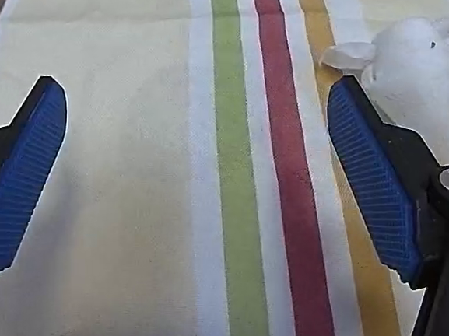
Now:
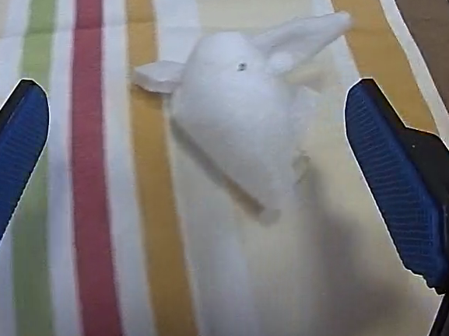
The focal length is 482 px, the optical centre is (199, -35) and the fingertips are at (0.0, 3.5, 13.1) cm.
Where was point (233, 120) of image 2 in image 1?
[425, 90]
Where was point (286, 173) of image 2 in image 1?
out of view
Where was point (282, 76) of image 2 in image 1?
out of view
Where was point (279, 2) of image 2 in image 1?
[425, 6]
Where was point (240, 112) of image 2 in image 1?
[431, 83]
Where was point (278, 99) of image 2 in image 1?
out of view
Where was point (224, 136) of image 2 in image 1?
[416, 104]
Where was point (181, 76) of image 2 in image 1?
[375, 54]
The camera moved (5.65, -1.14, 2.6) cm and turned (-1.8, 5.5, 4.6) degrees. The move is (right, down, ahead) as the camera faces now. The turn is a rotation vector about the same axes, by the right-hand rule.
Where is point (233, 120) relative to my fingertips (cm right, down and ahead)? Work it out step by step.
In image 1: (425, 90)
Lens distortion: too large to triangulate
Estimated depth ≈ 13.1 cm
Right of the camera ≈ 1.0 cm
Down from the camera ≈ 4.4 cm
From the fingertips = (right, down, depth) - fingertips = (1.0, 4.4, 13.1) - (0.0, 3.5, 13.1) = (1.0, 0.9, 0.0) cm
Between the fingers? yes
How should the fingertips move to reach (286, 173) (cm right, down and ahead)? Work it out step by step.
In image 1: out of view, so can't triangulate
Estimated depth ≈ 12.8 cm
Right of the camera ≈ 2.5 cm
Down from the camera ≈ 6.0 cm
From the fingertips = (right, down, depth) - fingertips = (2.5, 6.0, 12.8) - (0.0, 3.5, 13.1) = (2.5, 2.5, -0.3) cm
Between the fingers? no
